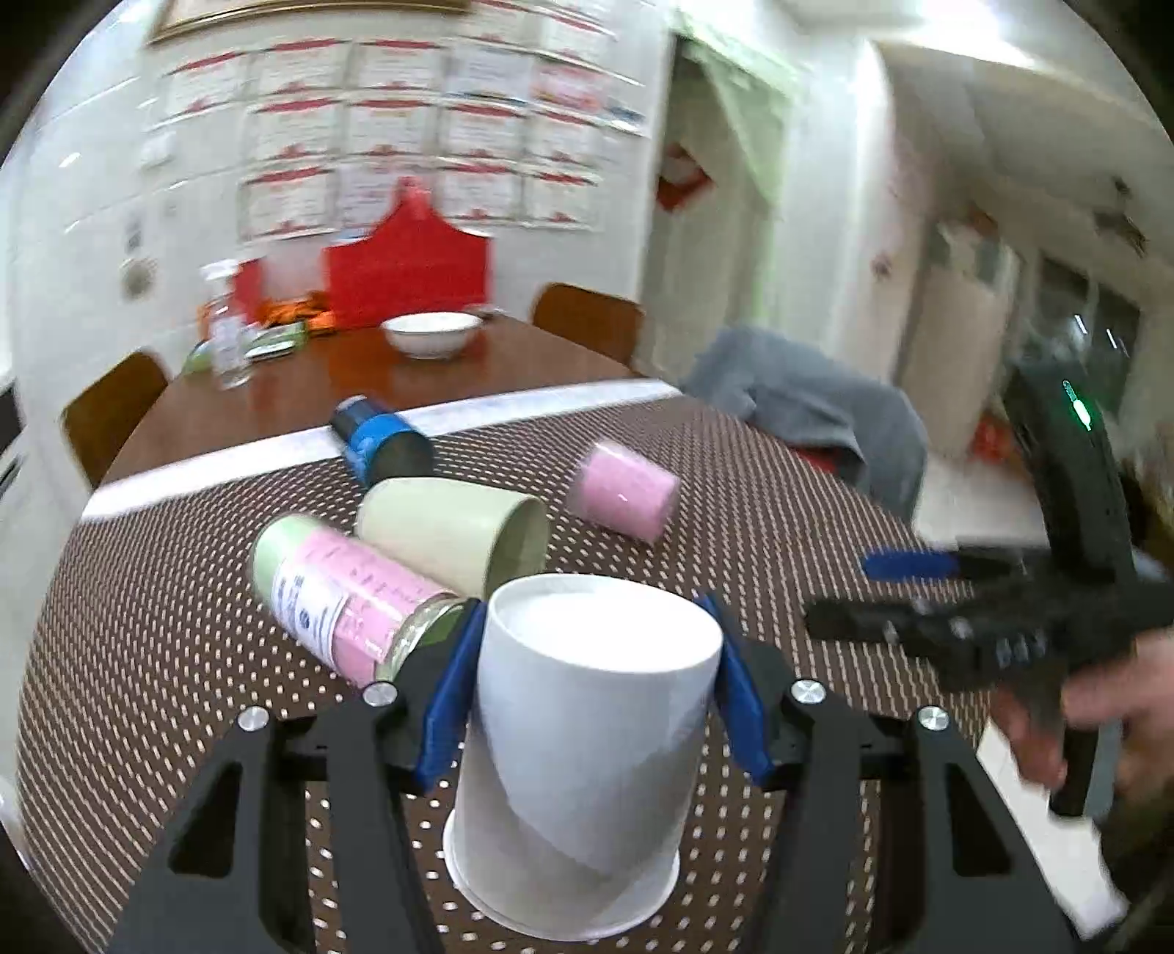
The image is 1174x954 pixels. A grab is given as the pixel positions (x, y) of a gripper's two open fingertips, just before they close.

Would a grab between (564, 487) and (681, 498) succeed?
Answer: Yes

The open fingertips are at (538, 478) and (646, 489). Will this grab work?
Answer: No

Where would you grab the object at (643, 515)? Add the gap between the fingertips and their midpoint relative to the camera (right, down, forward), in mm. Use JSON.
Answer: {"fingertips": [[564, 489], [680, 498]], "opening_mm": 90, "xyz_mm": [25, 1, 340]}

